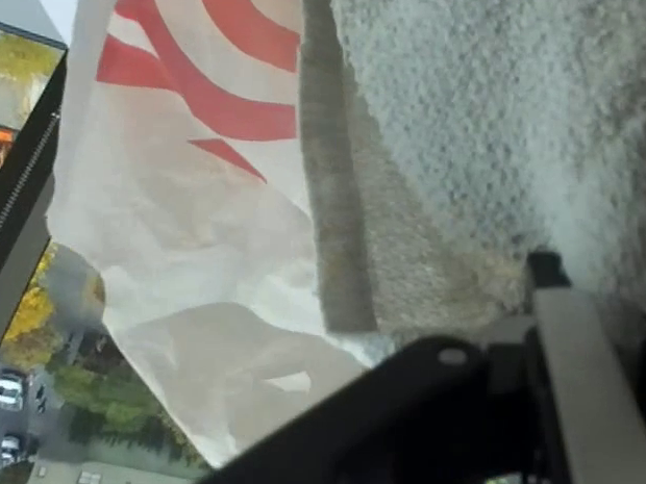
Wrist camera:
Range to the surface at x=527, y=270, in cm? 15.0 centimeters
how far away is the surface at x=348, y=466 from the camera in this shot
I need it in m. 0.095 meters
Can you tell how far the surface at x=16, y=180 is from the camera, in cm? 110.5 centimeters
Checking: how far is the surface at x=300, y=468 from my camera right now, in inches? 3.7 inches
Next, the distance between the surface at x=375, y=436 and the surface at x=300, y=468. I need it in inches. 0.4 inches
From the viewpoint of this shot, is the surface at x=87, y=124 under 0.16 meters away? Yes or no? no
